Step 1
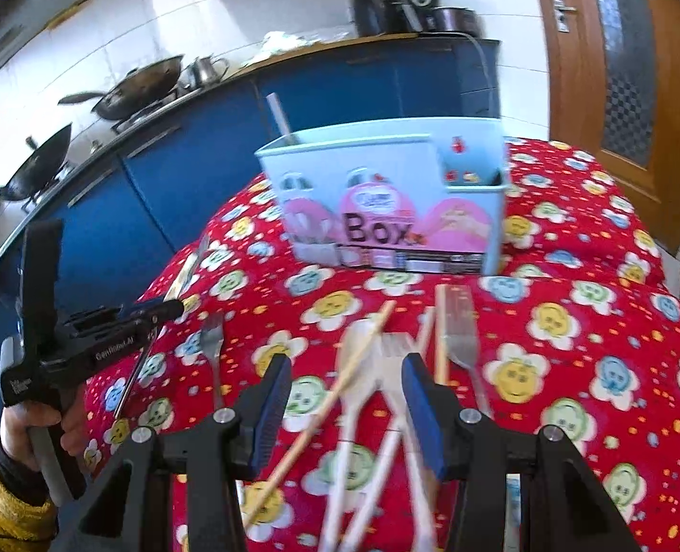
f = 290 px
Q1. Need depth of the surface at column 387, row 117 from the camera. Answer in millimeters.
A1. 887 mm

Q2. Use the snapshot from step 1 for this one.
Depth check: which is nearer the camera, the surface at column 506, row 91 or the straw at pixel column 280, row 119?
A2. The straw at pixel column 280, row 119

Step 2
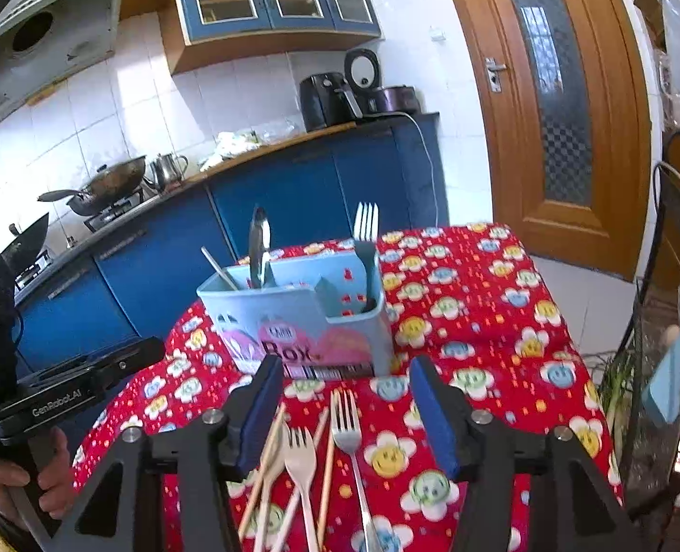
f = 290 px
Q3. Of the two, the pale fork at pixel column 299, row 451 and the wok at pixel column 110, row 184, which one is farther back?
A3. The wok

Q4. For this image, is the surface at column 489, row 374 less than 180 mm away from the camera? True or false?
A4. False

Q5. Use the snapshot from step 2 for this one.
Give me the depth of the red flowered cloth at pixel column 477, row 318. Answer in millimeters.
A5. 297 mm

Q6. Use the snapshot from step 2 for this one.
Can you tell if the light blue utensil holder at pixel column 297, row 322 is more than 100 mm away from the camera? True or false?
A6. True

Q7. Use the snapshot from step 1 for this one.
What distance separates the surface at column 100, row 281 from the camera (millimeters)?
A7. 589 mm

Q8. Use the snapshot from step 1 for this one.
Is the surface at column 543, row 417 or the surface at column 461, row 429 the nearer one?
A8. The surface at column 461, row 429

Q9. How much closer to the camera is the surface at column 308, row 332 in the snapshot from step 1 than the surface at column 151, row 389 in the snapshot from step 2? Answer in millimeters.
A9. 120 mm

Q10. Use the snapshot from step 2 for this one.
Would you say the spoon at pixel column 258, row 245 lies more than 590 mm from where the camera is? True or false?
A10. False

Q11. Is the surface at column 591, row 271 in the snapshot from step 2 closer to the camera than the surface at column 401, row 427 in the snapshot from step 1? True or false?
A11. False

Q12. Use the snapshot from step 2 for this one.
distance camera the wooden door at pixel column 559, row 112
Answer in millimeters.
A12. 871 mm

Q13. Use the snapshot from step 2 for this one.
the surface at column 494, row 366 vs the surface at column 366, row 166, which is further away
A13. The surface at column 366, row 166

